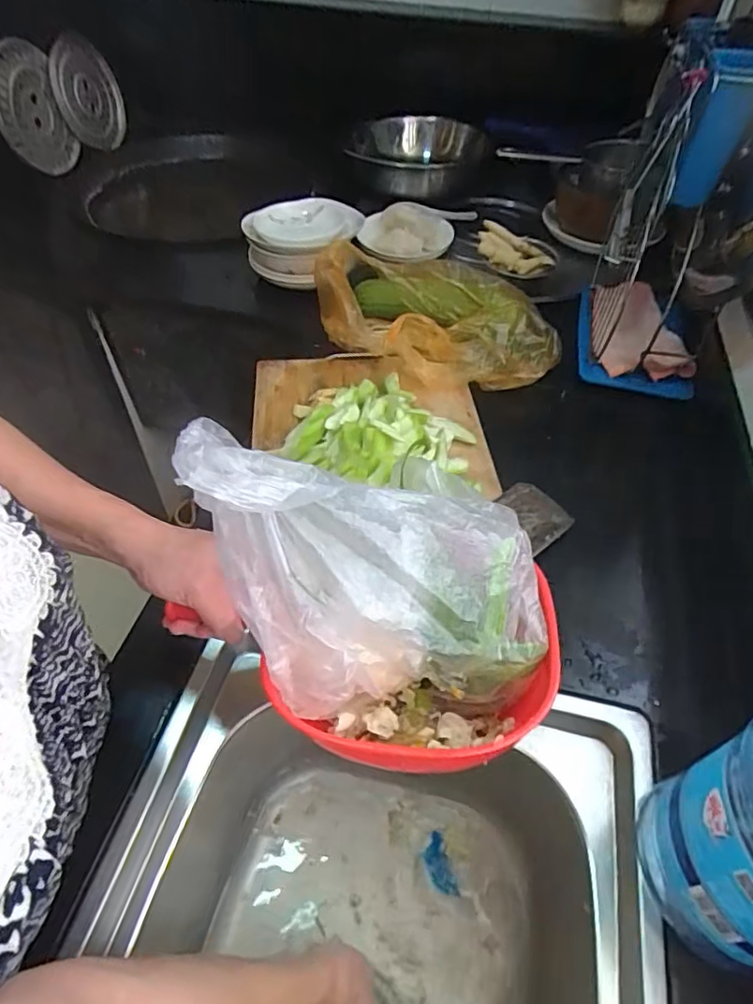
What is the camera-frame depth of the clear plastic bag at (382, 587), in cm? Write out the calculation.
Edge pixels: (177, 479), (536, 583)
Real size across the view: about 23.0 cm
Size in pixels = sqrt((536 - 177)^2 + (583 - 479)^2) = 374 px
Focal length: about 570 px
Depth = focal length * real size / size in pixels = 570 * 23.0 / 374 = 35.1 cm
